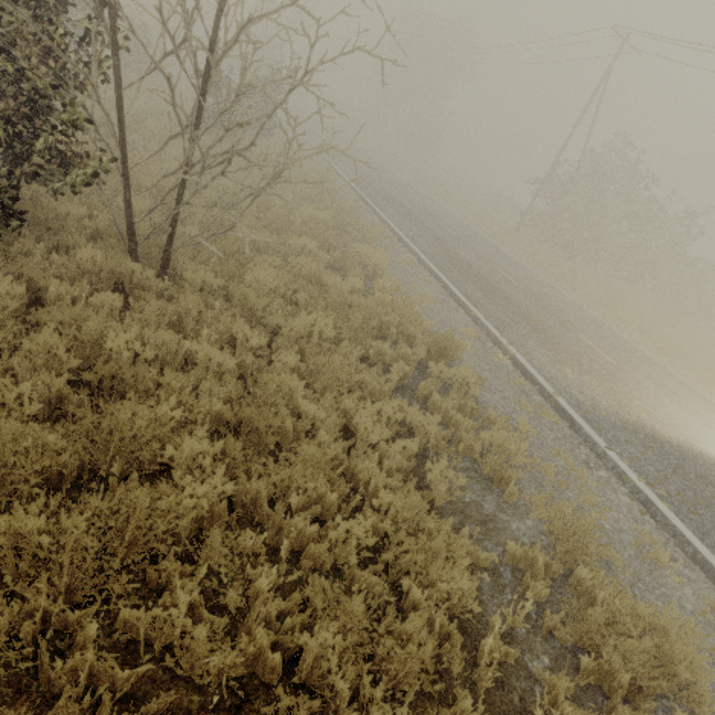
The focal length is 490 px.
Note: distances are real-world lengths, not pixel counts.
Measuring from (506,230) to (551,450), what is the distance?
23099 mm

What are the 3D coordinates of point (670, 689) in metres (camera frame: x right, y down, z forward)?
(2.81, 2.96, 4.36)

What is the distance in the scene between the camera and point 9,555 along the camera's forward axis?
11.1 ft

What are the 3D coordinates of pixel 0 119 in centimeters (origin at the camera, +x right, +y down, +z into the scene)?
(-446, -301, 626)

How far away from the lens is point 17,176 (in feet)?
19.8

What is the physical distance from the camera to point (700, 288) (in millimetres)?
24415

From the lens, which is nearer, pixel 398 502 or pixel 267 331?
pixel 398 502

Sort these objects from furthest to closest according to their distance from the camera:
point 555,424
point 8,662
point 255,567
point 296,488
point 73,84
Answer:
point 555,424 > point 73,84 > point 296,488 > point 255,567 > point 8,662

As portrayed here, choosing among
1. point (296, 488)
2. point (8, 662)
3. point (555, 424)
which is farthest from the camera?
point (555, 424)

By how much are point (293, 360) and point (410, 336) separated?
315 centimetres

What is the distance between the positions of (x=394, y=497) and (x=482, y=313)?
8.14 m

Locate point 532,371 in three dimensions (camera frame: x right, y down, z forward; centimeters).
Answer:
(366, 26, 996)

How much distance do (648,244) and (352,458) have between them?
26744 millimetres

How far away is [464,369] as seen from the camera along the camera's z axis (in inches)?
295

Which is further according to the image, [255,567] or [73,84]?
[73,84]

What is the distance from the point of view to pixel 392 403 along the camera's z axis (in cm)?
634

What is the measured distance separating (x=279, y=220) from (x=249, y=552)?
29.7 feet

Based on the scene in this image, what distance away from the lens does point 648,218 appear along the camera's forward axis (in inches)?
980

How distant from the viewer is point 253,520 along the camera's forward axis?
15.6 ft

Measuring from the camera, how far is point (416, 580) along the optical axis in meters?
4.47

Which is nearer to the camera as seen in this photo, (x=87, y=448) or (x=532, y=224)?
(x=87, y=448)

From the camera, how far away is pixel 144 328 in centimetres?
656

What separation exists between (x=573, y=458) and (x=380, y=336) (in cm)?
388
